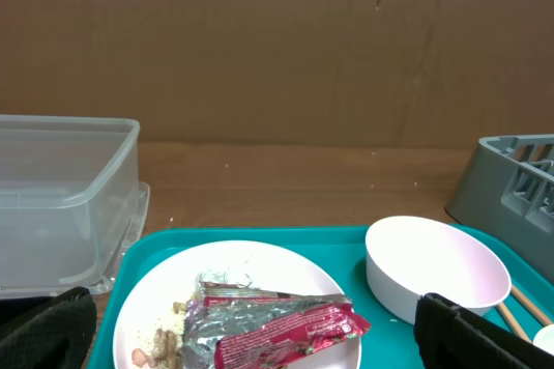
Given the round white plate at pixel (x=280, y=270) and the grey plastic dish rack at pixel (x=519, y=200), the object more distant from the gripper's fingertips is the grey plastic dish rack.
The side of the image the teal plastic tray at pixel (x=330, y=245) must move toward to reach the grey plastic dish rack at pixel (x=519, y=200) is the right.
